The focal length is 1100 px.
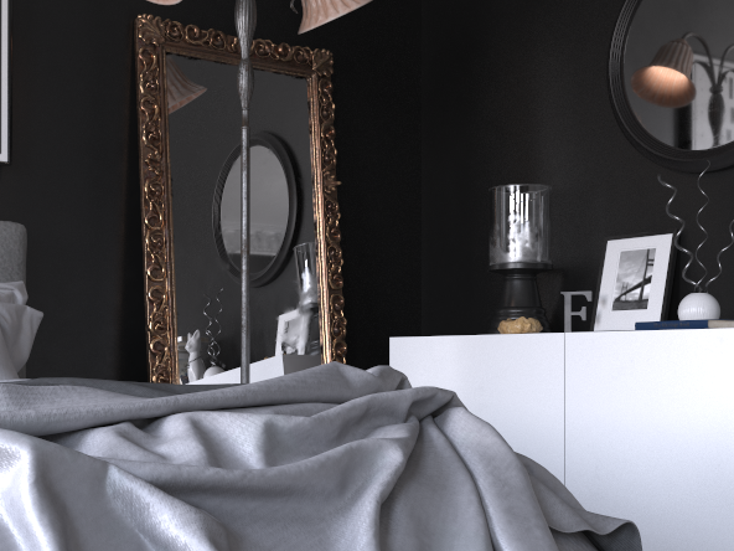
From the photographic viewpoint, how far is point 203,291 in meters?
4.49

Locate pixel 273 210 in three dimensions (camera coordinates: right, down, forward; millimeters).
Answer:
(-406, -281, 4772)

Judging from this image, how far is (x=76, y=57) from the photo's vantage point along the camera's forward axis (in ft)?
14.2

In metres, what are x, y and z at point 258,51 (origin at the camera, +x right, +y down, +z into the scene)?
(-0.47, -0.97, 4.84)

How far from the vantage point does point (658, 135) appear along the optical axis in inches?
172

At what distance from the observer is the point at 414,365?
4.43 meters

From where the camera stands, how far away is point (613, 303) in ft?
14.5

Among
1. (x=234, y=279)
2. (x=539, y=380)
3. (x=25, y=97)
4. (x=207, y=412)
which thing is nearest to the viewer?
(x=207, y=412)

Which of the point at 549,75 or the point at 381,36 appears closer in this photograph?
the point at 549,75

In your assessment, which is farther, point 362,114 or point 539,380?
point 362,114

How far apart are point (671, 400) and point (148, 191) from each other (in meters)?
2.14

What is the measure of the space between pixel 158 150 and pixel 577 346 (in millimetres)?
1830

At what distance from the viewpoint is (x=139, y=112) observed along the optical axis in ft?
14.5

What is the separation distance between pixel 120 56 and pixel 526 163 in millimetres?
1795

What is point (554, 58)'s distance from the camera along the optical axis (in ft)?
15.9

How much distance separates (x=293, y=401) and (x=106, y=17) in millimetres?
2874

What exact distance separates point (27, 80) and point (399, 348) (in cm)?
180

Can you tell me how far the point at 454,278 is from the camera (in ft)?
17.2

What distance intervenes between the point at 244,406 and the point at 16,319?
1.90 m

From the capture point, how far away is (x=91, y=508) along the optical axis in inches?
55.7

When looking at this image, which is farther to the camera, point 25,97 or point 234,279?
point 234,279

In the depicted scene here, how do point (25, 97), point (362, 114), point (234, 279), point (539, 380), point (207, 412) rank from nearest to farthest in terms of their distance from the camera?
point (207, 412) < point (539, 380) < point (25, 97) < point (234, 279) < point (362, 114)

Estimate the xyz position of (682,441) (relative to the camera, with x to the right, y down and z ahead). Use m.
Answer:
(0.97, 0.51, 3.46)
